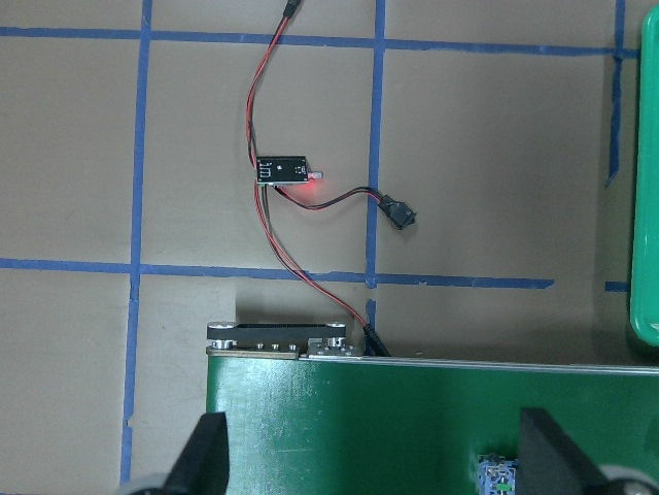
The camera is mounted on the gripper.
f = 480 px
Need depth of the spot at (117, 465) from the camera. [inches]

about 19.1 inches

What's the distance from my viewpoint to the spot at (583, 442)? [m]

about 0.408 meters

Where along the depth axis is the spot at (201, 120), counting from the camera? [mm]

about 490 millimeters

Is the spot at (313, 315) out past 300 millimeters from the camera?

yes

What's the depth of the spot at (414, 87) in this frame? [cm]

about 48.9 centimeters

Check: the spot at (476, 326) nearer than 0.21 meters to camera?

no

